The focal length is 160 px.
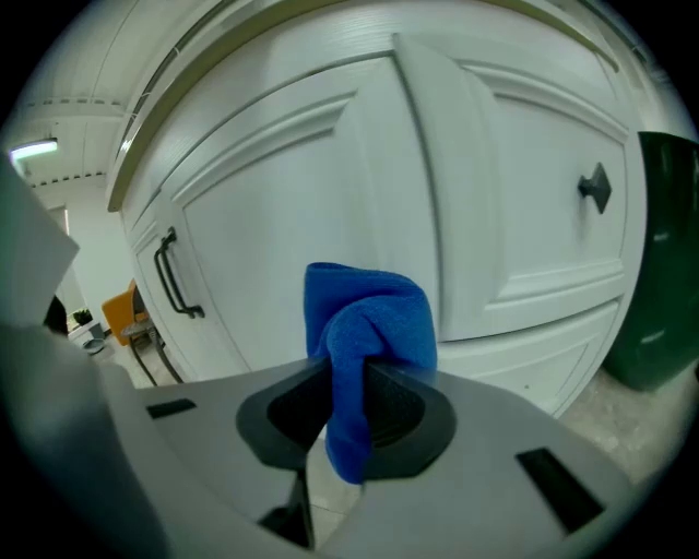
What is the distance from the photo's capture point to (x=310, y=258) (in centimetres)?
11.8

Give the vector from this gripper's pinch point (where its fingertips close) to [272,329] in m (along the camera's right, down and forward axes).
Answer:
(-0.076, 0.002, 0.052)

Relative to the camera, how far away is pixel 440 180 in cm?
8.1

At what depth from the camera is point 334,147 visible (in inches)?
3.39

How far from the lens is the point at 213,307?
0.169 metres

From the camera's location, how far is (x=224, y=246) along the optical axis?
0.433ft

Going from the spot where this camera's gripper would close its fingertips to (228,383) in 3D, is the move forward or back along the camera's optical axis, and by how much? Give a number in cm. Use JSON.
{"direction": "back", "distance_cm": 5.4}

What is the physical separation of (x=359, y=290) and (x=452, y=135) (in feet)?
0.351

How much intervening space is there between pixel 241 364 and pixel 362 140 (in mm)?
303

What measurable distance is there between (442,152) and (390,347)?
0.383ft

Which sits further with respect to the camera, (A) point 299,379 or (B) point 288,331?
(B) point 288,331

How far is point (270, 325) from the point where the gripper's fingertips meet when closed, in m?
0.092

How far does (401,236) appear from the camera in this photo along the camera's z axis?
9.9cm

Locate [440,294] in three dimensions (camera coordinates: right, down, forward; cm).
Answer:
(6.3, 1.3, 10.8)

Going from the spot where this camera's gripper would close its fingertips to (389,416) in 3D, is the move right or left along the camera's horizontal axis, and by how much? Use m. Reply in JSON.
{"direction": "right", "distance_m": 0.026}

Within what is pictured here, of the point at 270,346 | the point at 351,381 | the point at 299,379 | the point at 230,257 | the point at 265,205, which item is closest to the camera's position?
the point at 299,379

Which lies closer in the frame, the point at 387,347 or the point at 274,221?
the point at 387,347

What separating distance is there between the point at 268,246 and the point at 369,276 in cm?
8.5

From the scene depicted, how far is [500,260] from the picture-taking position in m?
0.088

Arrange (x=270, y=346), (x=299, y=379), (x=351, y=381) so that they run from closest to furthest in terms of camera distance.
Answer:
(x=299, y=379) < (x=351, y=381) < (x=270, y=346)

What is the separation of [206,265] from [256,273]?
76 mm

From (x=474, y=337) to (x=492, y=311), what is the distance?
28 millimetres

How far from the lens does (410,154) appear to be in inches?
3.12

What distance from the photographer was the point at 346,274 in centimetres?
9.8

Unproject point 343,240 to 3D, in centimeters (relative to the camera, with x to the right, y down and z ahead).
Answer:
(-0.5, -2.4, 10.9)

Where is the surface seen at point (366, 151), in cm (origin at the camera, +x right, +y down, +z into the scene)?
(0.9, -7.4, 8.4)

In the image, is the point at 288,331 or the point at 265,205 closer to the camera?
the point at 265,205
